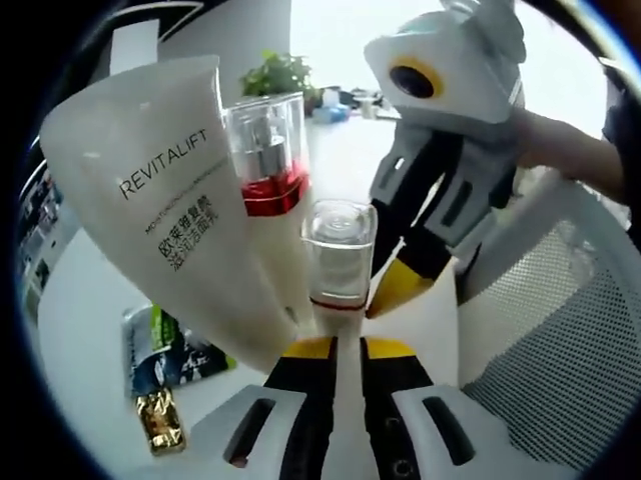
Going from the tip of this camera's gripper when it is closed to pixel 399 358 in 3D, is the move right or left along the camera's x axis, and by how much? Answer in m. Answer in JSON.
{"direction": "right", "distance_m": 0.028}

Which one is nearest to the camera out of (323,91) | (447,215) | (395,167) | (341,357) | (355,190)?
(447,215)

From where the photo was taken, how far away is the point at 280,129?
76mm

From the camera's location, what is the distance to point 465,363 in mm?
138

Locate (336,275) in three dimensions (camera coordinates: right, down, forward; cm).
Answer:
(-0.2, 1.2, 8.6)

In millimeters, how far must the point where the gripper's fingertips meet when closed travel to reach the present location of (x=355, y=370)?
51

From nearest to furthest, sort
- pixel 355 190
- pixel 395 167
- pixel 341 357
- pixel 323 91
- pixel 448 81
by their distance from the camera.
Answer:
pixel 448 81, pixel 395 167, pixel 341 357, pixel 355 190, pixel 323 91

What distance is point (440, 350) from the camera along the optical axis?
15.0 centimetres

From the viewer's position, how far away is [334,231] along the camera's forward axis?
0.283 feet

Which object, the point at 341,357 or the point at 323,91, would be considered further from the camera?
the point at 323,91

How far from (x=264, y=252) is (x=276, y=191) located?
26mm

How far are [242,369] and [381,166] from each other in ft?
0.613

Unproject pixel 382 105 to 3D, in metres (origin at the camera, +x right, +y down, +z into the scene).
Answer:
(0.252, -0.857, 1.073)

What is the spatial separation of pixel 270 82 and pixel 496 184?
0.952 meters

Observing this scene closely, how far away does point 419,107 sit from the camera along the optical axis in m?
0.089

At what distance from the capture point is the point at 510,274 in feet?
0.522

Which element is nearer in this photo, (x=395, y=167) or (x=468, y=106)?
(x=468, y=106)

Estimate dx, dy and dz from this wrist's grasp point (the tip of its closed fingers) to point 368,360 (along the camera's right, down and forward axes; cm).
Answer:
(1.4, -0.2, -4.3)

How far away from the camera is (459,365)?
0.452 ft

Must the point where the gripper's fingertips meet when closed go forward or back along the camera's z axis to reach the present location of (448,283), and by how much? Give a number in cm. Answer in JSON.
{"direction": "forward", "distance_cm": 7.5}

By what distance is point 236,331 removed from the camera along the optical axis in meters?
0.069

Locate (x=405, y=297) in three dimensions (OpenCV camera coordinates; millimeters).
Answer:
(34, 27, 108)

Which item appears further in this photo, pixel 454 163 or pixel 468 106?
pixel 454 163

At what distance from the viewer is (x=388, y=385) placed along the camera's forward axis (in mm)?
62

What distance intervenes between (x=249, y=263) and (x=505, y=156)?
12.4cm

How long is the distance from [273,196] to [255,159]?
1.7 cm

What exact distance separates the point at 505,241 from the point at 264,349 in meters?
0.218
